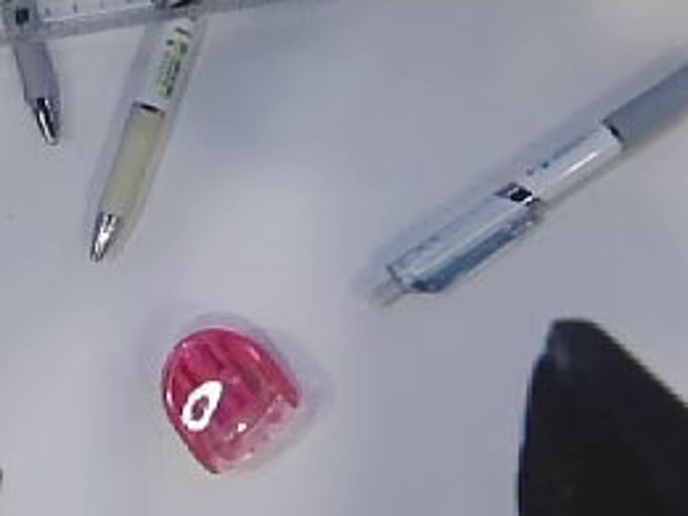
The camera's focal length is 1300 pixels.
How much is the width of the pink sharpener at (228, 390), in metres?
approximately 0.04 m
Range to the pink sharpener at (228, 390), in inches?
approximately 16 in
